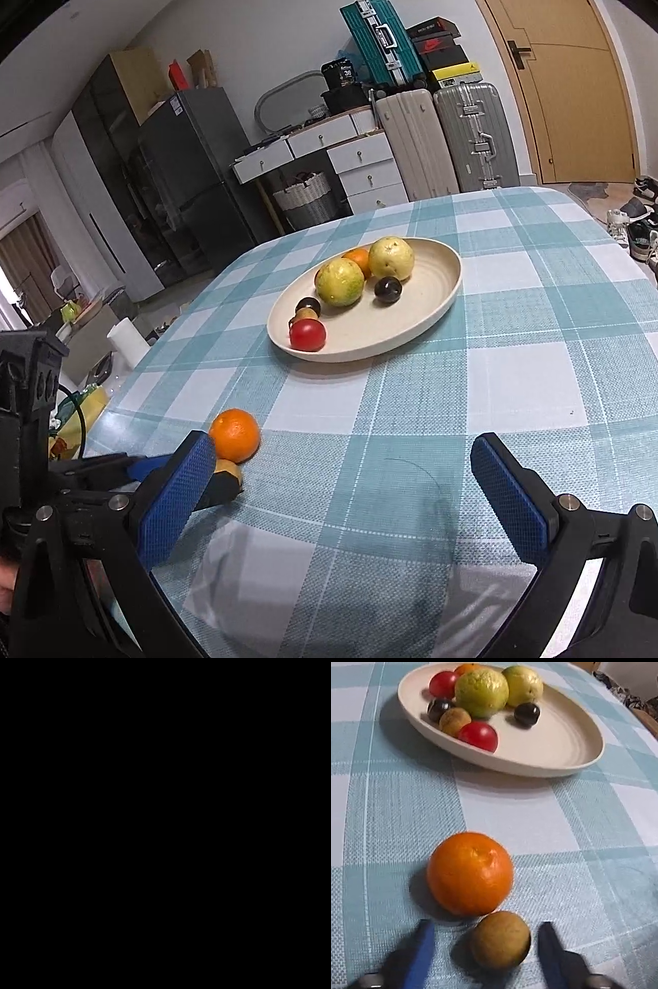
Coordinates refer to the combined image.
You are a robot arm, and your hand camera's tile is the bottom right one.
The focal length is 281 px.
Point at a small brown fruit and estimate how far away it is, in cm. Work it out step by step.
Position in the image: (500, 940)
Edges: (477, 964), (524, 919)
Size in pixels = √((524 - 477)² + (964 - 919)²) = 65 px
Real size ≈ 2.9 cm
Distance = focal length · real size / size in pixels = 281 · 2.9 / 65 = 12.5 cm
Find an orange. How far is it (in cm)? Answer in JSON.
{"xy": [470, 872], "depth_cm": 12.1}
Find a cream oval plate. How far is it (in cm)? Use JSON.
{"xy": [561, 723], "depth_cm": 27.7}
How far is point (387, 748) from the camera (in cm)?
19.5
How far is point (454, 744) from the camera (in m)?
0.174
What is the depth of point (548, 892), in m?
0.162
